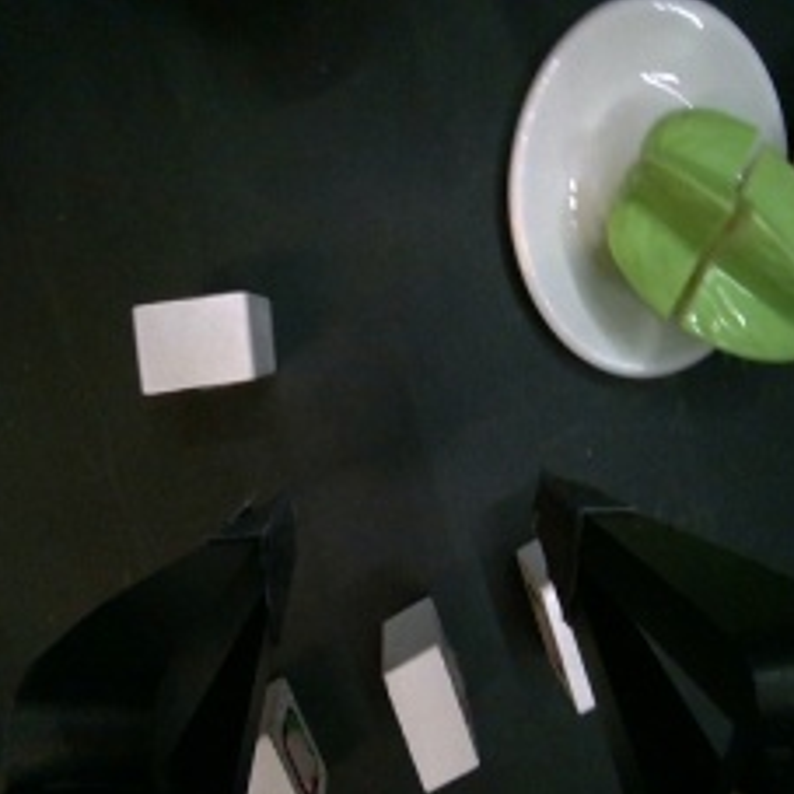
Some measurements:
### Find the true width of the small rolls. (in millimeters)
23 millimetres

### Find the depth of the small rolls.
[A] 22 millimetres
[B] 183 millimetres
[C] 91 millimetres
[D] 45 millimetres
[B] 183 millimetres

